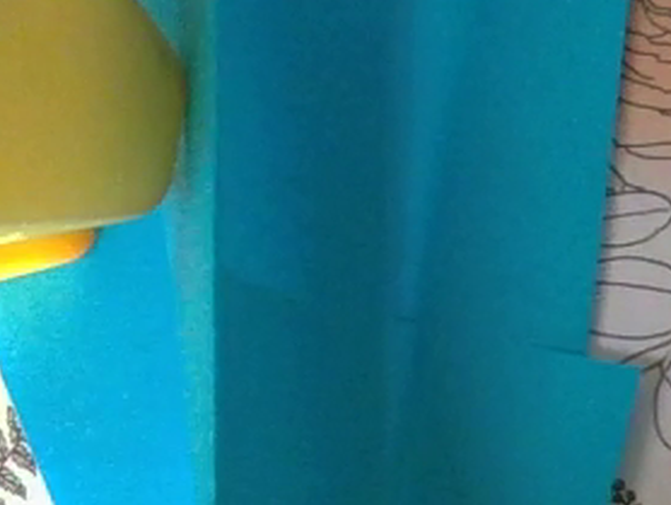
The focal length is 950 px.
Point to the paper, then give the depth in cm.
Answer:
(399,134), 9.5 cm

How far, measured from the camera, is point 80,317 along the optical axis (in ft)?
0.408

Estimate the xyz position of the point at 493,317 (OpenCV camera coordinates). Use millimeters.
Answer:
(15, 7, 93)

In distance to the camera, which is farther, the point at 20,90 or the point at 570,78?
the point at 570,78

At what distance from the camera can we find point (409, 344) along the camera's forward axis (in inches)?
3.73

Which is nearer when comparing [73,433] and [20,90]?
[20,90]

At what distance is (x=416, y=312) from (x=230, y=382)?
0.021 m

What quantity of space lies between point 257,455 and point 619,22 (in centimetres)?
5.6

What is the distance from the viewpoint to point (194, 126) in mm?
91

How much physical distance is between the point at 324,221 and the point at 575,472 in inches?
1.31

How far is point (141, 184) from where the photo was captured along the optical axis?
3.38 inches

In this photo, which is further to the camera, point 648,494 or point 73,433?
point 73,433

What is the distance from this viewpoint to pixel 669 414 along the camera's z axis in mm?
87

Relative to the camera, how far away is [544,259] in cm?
9.4

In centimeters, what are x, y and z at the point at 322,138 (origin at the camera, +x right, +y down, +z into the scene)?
(-0.1, -1.0, 9.0)

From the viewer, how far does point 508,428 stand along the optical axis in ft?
0.298

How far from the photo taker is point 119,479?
0.116 metres
